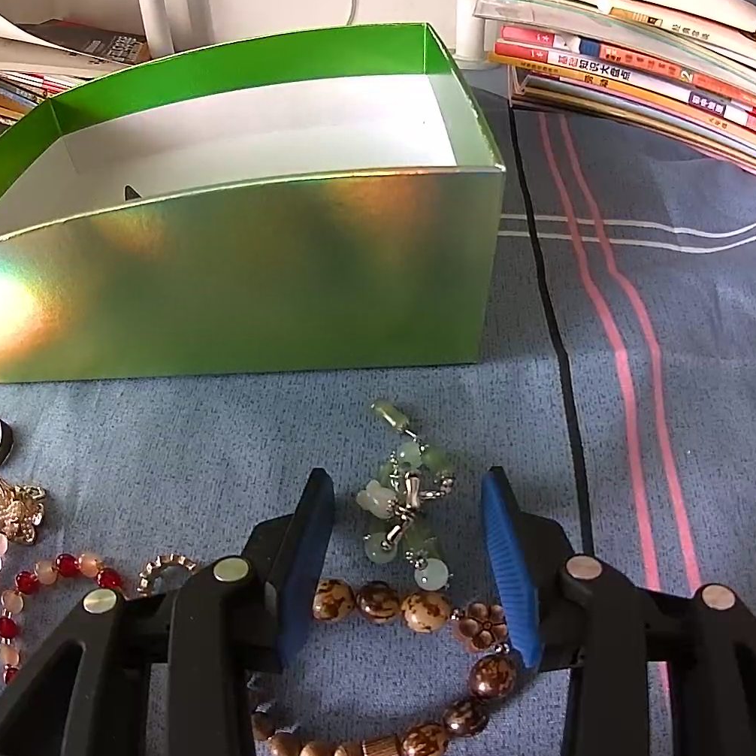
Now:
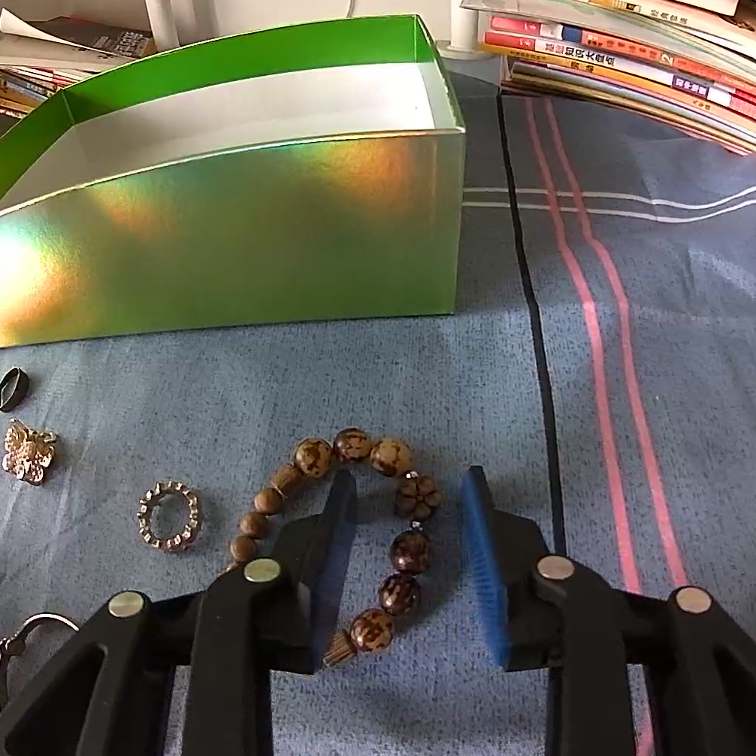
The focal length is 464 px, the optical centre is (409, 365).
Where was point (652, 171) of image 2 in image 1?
[673, 196]
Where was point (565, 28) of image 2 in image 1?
[582, 41]
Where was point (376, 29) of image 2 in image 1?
[383, 38]
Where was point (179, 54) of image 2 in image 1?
[174, 61]
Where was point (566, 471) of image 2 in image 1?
[599, 539]
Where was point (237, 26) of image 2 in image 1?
[233, 31]
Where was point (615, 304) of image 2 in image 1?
[647, 352]
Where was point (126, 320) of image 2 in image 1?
[116, 364]
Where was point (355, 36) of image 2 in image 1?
[361, 45]
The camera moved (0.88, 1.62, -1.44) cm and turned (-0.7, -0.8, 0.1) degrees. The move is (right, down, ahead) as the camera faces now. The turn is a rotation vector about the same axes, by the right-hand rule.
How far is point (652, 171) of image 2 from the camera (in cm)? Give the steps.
In image 1: (673, 196)
Lens distortion: too large to triangulate
Estimated depth ≈ 23.7 cm
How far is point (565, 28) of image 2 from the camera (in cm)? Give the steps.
In image 1: (582, 41)
Lens distortion: too large to triangulate
Estimated depth ≈ 23.5 cm
